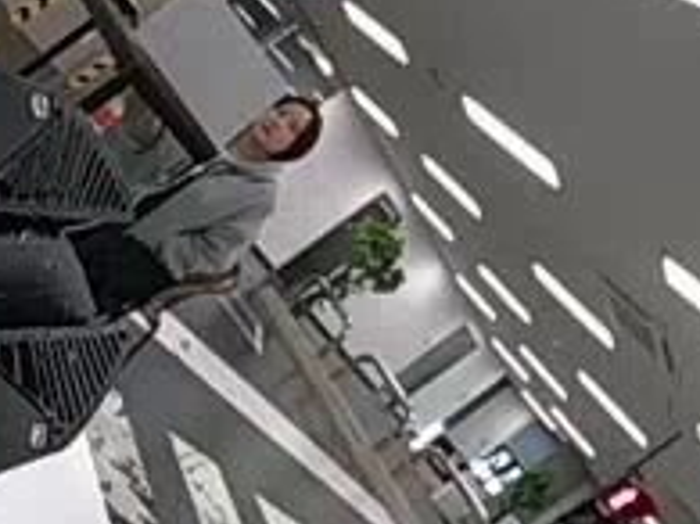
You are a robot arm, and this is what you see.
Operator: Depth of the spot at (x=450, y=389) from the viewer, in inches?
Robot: 339in.
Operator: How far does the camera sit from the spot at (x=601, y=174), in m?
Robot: 4.91m.
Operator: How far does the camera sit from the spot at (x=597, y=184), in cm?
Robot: 505cm.
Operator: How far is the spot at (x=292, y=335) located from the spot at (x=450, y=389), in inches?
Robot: 77in.
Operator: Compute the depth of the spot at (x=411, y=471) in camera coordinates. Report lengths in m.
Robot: 7.70m.
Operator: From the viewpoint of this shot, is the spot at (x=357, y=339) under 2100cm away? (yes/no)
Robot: Yes.
